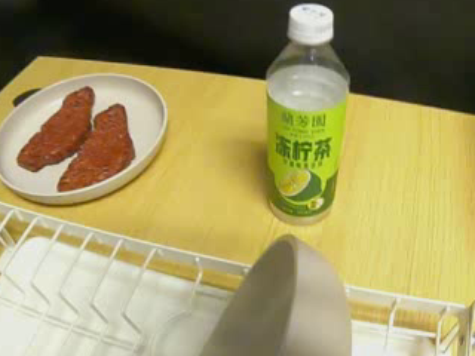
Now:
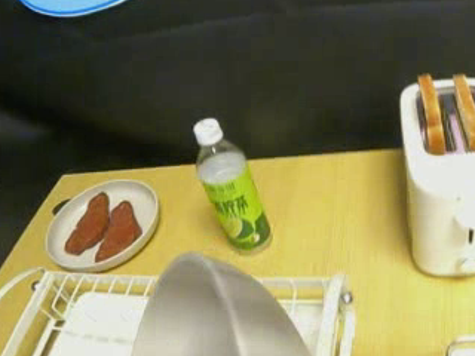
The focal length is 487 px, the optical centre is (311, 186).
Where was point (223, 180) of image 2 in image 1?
[308, 108]
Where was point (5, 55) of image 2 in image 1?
out of view
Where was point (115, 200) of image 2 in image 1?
[103, 102]
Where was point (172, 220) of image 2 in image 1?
[181, 148]
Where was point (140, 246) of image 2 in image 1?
[128, 179]
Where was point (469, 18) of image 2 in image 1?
out of view
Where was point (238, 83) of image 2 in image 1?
out of view
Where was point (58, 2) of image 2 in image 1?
out of view
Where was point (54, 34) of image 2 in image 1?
out of view
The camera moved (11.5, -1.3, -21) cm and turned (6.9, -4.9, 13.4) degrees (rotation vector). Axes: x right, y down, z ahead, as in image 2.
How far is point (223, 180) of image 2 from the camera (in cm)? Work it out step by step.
Match in image 1: (308, 108)
Lens distortion: too large to triangulate
Estimated depth ~ 53.6 cm
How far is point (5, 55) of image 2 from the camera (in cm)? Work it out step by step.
Match in image 1: out of view, so can't triangulate
Estimated depth ~ 70.6 cm
